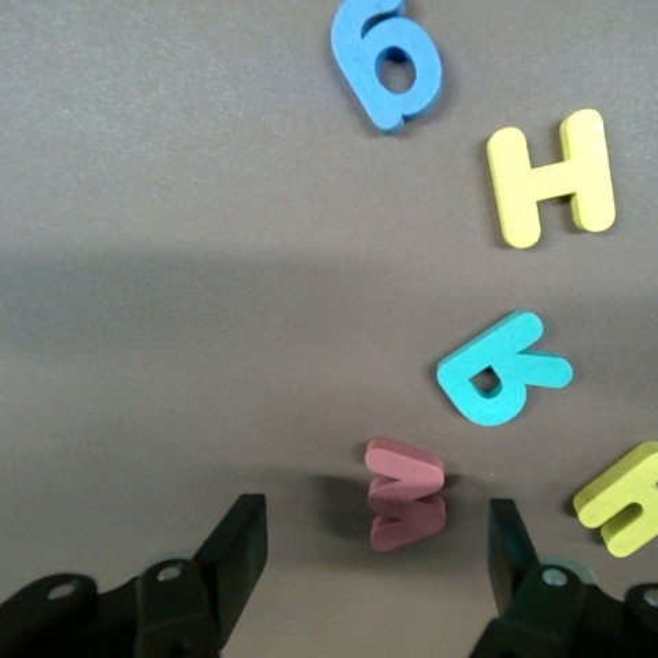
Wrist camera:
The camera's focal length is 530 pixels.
the small blue foam letter @ column 370, row 33 distance (gripper tips) (centimetres)	14.2
